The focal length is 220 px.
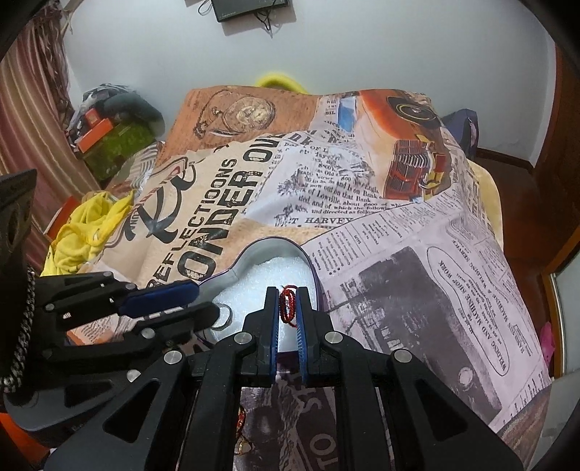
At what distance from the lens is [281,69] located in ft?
3.307

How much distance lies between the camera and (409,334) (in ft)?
0.417

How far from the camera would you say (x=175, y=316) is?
108 mm

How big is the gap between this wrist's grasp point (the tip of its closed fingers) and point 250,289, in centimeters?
4.6

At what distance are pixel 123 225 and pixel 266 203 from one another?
8.16 inches

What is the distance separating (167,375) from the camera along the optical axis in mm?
55

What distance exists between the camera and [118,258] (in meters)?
0.220

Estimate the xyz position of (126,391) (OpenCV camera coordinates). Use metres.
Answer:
(-0.048, 0.047, 0.044)

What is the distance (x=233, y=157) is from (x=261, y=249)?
0.181 meters

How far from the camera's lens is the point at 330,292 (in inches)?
6.66

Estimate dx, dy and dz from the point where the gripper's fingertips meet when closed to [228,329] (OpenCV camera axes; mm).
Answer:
(-38, 26, 13)

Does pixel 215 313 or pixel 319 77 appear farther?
pixel 319 77

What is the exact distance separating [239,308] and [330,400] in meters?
0.091

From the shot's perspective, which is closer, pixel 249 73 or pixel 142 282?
pixel 142 282

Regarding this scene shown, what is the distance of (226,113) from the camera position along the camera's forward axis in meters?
0.480

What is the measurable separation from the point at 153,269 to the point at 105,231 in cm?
35.7

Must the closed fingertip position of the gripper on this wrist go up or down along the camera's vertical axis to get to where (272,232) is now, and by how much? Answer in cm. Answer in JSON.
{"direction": "up", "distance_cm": 4.4}

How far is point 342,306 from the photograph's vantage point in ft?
0.520

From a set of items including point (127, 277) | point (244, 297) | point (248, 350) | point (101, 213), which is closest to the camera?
point (248, 350)

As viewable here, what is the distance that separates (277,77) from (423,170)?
3.828ft

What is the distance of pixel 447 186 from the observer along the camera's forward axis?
0.238 meters

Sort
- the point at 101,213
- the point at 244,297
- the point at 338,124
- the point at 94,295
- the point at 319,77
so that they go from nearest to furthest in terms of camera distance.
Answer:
the point at 94,295, the point at 244,297, the point at 338,124, the point at 101,213, the point at 319,77

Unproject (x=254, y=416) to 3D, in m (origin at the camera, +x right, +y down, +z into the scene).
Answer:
(-0.019, 0.117, 0.114)

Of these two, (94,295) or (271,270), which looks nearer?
(94,295)

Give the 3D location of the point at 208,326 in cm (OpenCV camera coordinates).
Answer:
(-4.5, 5.4, 12.5)

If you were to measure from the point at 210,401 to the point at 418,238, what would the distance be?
7.79 inches

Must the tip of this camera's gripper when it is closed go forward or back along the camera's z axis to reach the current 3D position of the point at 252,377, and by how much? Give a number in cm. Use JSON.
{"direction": "back", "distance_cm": 6.5}
